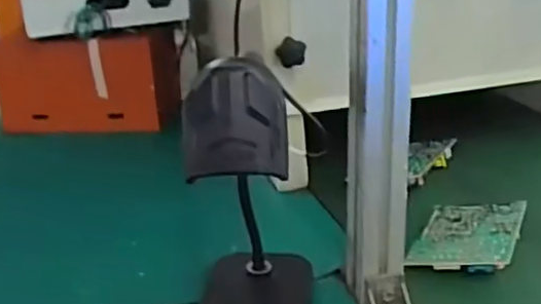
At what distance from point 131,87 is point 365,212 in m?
0.631

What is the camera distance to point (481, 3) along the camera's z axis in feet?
3.097

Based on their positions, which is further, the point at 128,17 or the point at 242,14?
the point at 128,17

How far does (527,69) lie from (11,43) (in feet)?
2.597

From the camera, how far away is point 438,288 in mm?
639

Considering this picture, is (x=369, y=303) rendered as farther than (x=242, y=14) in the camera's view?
No

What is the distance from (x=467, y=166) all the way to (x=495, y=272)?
239 mm

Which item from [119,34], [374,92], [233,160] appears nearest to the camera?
[233,160]

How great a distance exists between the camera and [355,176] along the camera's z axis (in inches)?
23.58

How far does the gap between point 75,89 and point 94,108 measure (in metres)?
0.043

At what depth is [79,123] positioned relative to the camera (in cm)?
112.6

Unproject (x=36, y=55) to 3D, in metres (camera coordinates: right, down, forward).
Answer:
(-0.386, -0.158, 1.086)

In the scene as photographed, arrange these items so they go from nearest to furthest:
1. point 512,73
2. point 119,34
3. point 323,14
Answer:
point 323,14, point 512,73, point 119,34

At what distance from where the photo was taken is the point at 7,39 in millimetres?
1073

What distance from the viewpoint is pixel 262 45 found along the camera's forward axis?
2.616ft

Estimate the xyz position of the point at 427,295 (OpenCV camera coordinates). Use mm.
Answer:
(145, 132, 629)

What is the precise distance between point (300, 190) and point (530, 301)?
0.325 meters

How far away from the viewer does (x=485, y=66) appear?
38.22 inches

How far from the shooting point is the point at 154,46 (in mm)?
1080

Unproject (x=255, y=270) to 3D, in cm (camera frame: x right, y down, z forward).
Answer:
(-1.5, 11.6, 65.8)

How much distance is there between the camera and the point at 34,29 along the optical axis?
1.010m

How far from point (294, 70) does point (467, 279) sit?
0.313m

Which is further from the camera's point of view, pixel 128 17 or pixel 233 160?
pixel 128 17
